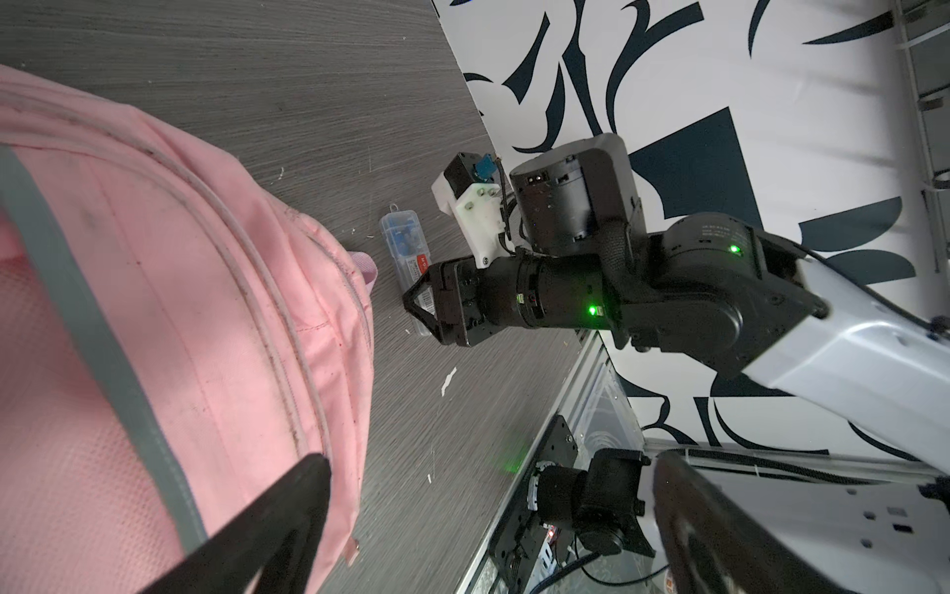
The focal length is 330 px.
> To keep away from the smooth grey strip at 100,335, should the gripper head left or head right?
right
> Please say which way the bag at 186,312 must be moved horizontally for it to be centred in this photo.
right
